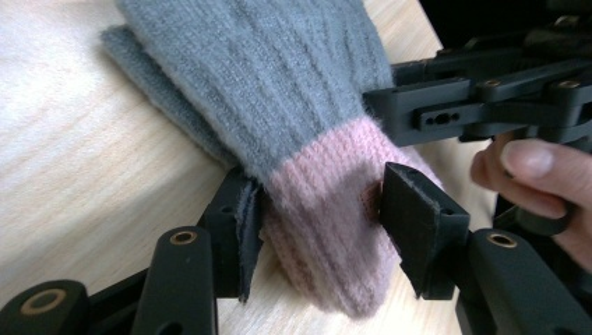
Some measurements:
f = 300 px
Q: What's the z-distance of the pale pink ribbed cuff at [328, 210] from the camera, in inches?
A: ~4.1 inches
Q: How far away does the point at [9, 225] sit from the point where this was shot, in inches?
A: ~2.7 inches
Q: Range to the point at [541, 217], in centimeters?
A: ~15.6 centimeters
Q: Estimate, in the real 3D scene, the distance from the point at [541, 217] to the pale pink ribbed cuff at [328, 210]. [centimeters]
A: ~12.8 centimeters
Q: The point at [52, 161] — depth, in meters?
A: ~0.075 meters
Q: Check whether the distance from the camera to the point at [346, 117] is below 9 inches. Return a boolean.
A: True
